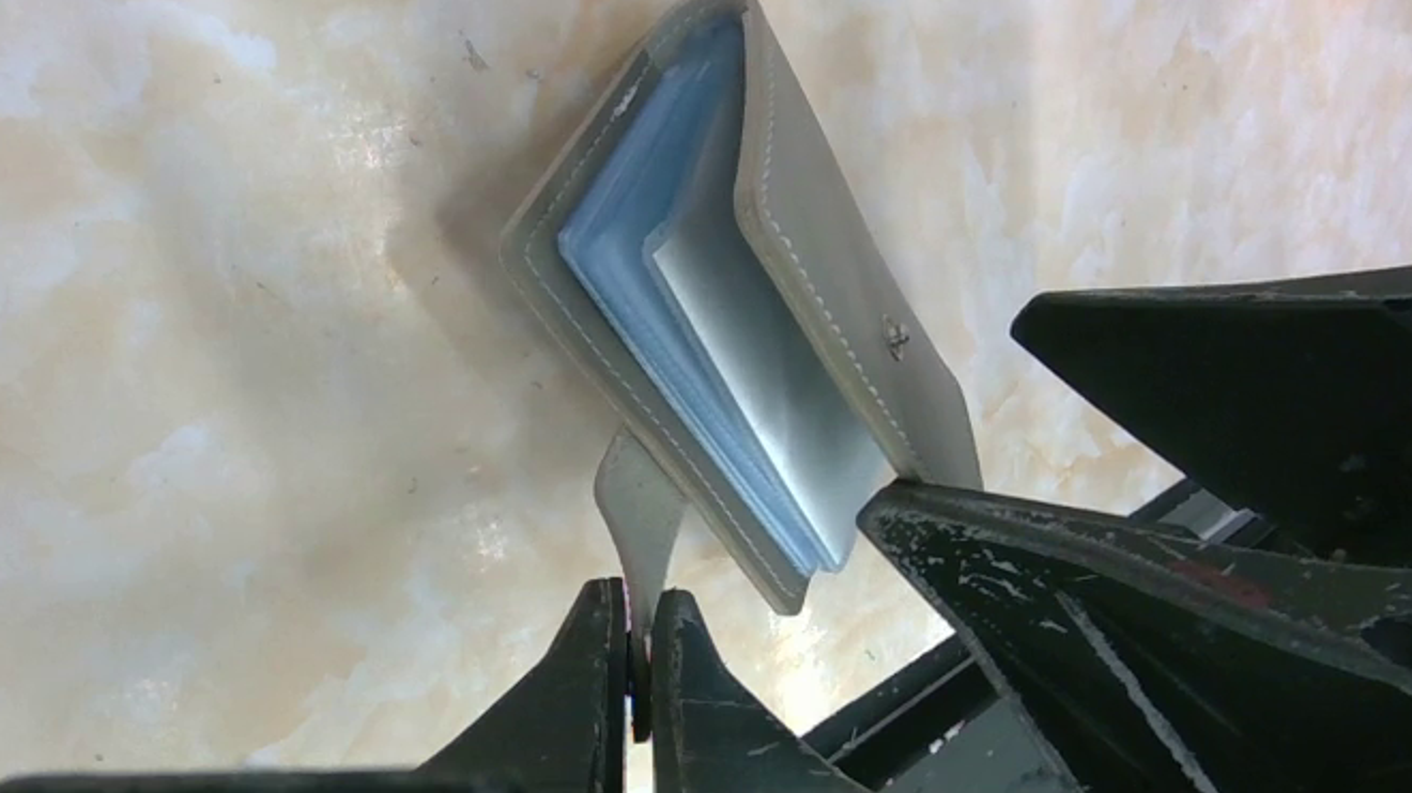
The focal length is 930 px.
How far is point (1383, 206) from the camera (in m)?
0.40
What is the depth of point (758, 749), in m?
0.08
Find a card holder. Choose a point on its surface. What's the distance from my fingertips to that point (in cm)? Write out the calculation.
Where the fingertips would meet: pixel (637, 614), depth ≈ 14.9 cm
Card holder: pixel (694, 263), depth ≈ 14.7 cm
Ahead = object depth − fingertip depth = 14.7 − 14.9 = -0.2 cm
Right of the fingertips ≈ 0.9 cm
Down from the fingertips ≈ -5.6 cm
Distance = √(ahead² + right² + down²) = √((-0.2)² + 0.9² + (-5.6)²) = 5.7 cm
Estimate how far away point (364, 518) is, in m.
0.17
